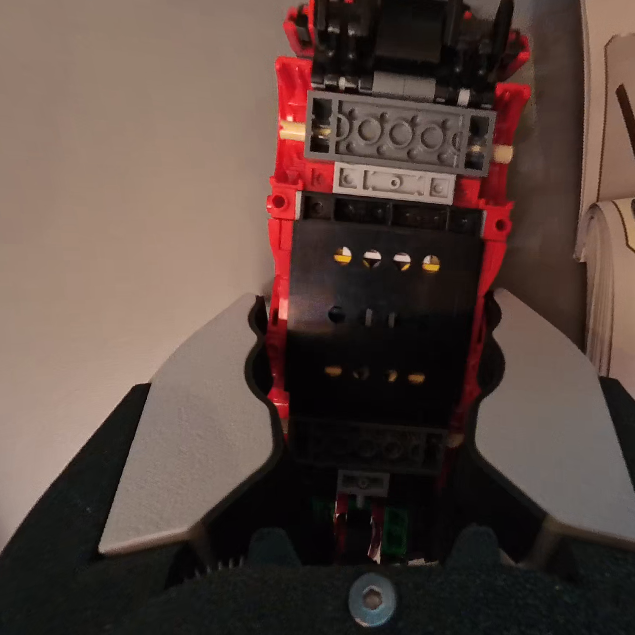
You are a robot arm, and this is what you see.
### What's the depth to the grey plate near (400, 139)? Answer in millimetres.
103 millimetres

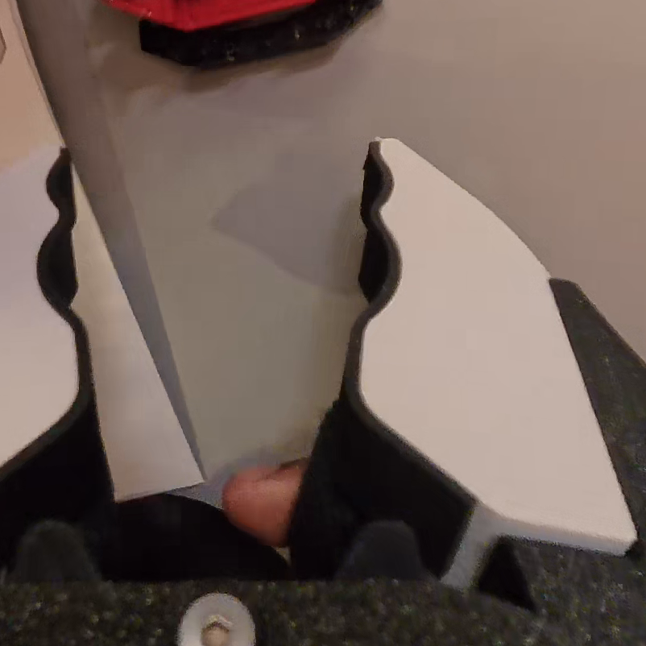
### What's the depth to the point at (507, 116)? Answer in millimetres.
155 millimetres

